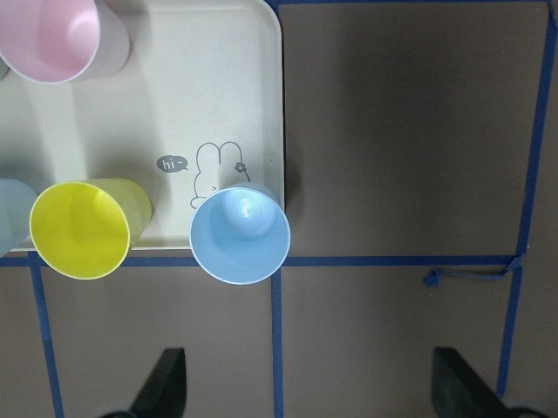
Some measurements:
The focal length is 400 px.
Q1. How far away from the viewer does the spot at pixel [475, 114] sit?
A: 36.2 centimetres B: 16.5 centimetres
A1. A

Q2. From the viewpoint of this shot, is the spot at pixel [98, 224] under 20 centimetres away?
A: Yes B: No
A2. B

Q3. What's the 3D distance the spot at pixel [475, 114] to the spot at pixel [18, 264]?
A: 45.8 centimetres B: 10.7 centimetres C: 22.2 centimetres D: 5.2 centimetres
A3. A

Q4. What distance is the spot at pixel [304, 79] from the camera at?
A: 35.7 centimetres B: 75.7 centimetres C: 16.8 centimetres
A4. A

